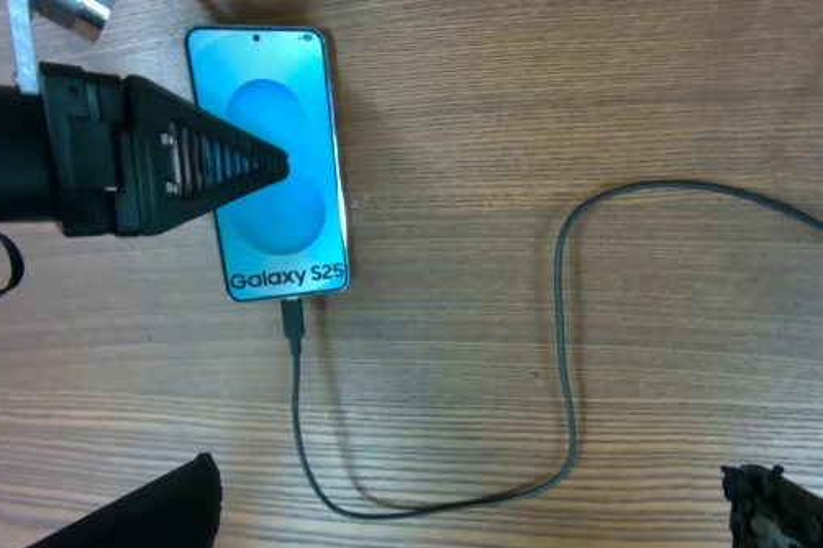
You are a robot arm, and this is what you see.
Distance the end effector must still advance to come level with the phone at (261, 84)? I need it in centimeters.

23.6 cm

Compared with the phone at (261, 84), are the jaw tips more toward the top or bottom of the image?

Bottom

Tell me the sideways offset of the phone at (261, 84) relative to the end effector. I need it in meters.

Left by 0.119 m

